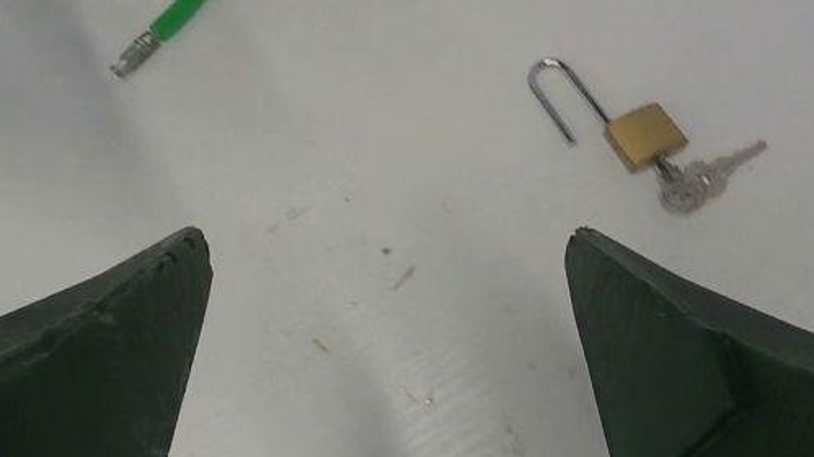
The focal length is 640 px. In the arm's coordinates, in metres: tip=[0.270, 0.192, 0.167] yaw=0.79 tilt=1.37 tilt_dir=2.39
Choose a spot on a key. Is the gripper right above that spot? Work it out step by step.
Key: at (689, 186)
Going straight down, the gripper lands at: (444, 366)
Gap right in the picture: about 0.117 m
Gap up in the picture: about 0.075 m
Picture right, in the arm's axes = (cos(yaw), sin(yaw)) = (cos(0.79), sin(0.79)) = (0.704, 0.710)
Picture up, in the arm's axes = (-sin(yaw), cos(yaw)) = (-0.710, 0.704)
Move = gap right * picture right + gap up * picture up = 0.117 * (0.704, 0.710) + 0.075 * (-0.710, 0.704) = (0.029, 0.136) m
Goal = tip + move = (0.270, 0.192) + (0.029, 0.136) = (0.299, 0.328) m
Distance to move = sqrt(0.029^2 + 0.136^2) = 0.139 m
Lined up (within 0.02 m)? 0.139 >= 0.02, so no
